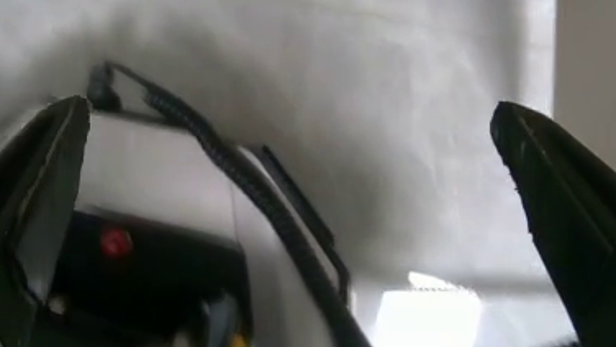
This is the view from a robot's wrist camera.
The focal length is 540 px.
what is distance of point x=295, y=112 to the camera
736 mm
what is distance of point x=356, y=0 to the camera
727 mm
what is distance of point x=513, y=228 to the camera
735 mm
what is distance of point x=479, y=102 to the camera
723 mm
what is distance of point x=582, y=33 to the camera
520 mm
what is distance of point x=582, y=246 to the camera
104 mm
